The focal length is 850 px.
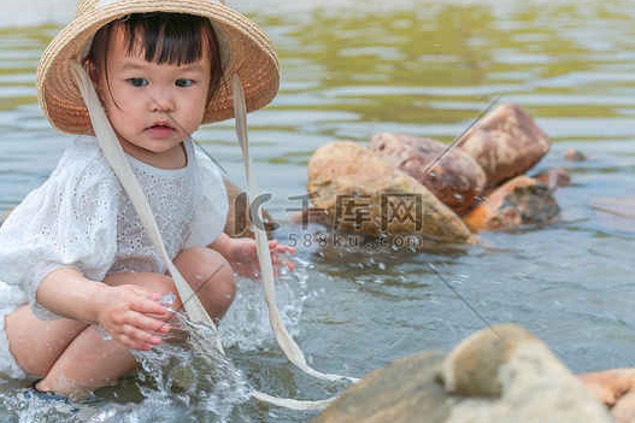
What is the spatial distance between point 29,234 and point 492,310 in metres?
1.69

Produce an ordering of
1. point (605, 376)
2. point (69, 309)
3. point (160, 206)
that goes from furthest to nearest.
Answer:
point (160, 206) > point (69, 309) > point (605, 376)

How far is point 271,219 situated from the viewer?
4315mm

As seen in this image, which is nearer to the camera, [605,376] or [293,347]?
[605,376]

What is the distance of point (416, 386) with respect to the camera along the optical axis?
1.64 metres

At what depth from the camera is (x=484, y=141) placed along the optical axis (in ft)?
16.0

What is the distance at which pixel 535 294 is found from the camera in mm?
3326

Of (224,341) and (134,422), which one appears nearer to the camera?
(134,422)

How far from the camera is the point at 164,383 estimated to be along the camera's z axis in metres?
2.61

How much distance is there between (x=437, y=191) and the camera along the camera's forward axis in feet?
14.8

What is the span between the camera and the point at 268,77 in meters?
2.94

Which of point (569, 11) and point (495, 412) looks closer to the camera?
point (495, 412)

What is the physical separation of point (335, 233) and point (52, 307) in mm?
1983

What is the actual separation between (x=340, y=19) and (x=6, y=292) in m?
9.88

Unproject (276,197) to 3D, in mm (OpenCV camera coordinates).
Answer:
(-221, -78, 4597)

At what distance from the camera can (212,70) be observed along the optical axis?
109 inches

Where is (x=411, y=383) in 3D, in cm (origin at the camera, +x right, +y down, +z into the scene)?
(19, 34, 167)

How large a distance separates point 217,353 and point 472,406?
1.35 meters

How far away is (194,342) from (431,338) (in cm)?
85

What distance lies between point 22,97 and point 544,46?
18.6ft

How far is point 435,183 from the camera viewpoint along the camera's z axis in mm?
4507

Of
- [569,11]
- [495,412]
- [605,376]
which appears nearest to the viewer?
[495,412]

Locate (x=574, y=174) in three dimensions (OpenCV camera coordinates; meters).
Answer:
(1.56, -0.23, 5.14)
